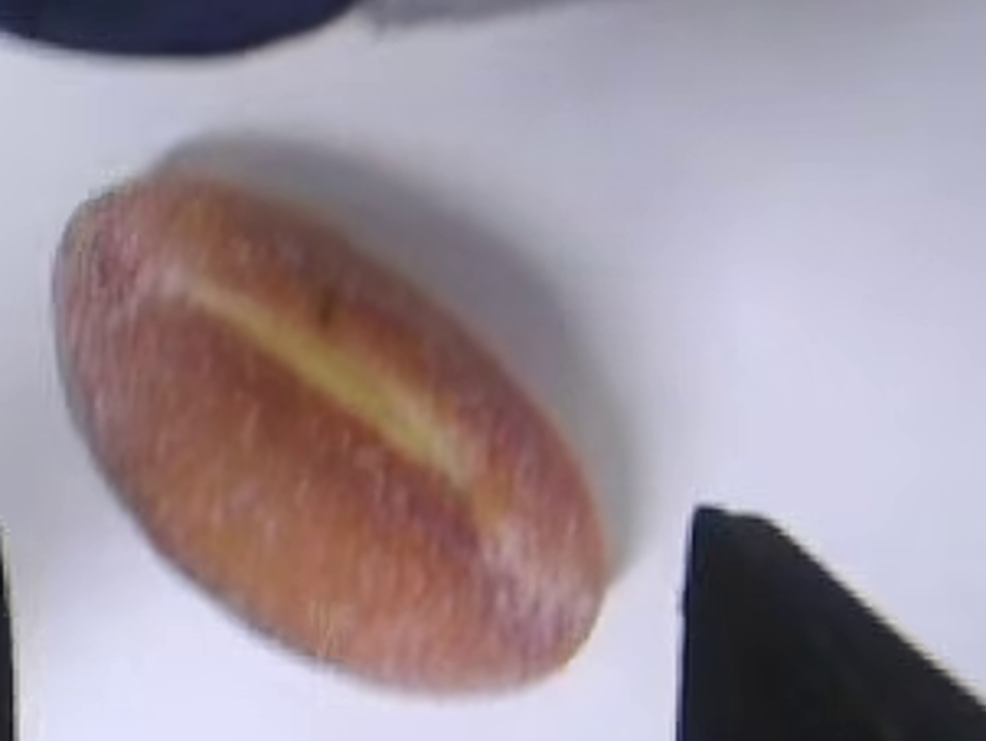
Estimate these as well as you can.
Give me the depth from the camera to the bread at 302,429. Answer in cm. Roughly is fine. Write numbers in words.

Twenty-six centimetres.

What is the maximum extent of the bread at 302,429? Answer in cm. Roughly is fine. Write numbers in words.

Twelve centimetres.

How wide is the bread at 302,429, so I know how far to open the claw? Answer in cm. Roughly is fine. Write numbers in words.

Six centimetres.

